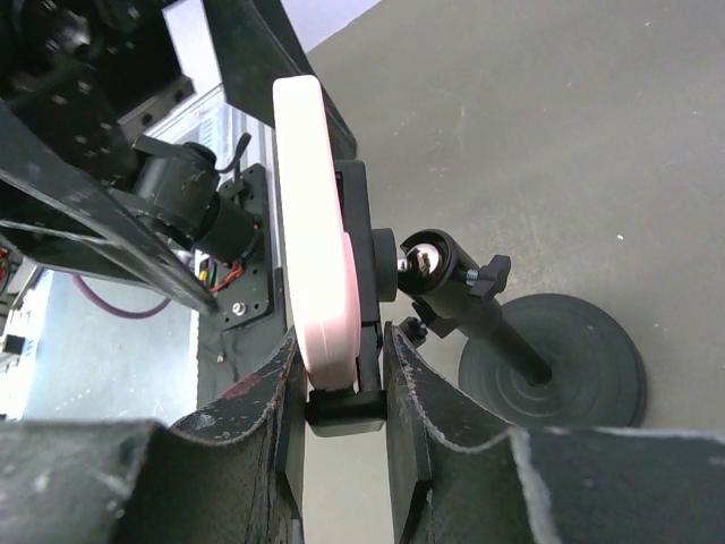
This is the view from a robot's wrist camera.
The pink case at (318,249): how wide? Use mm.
Somewhere near 12 mm.
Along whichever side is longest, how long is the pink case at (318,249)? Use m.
Best guess, 0.080 m.
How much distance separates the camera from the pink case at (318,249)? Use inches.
Around 3.4 in.
